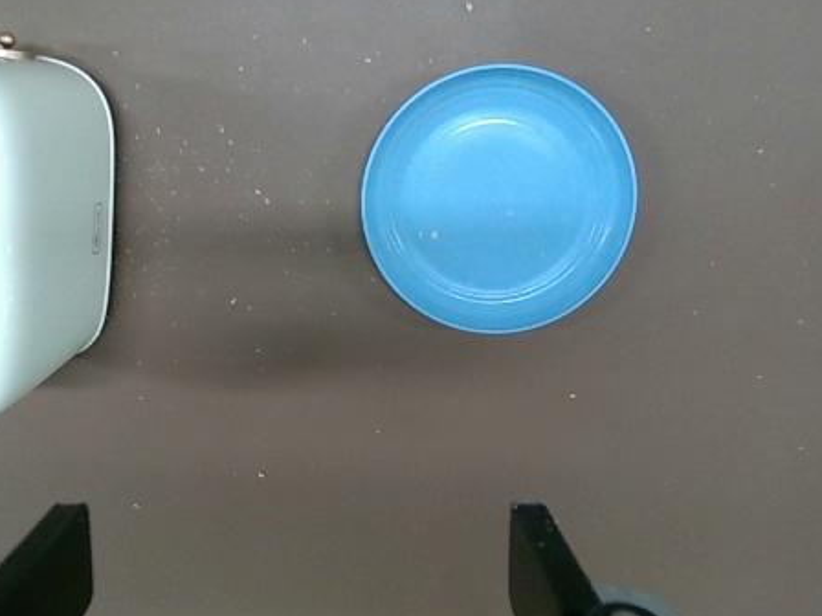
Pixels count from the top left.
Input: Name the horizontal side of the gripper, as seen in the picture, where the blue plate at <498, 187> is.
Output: Right.
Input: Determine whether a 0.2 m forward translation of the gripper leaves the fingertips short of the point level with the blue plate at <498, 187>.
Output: Yes.
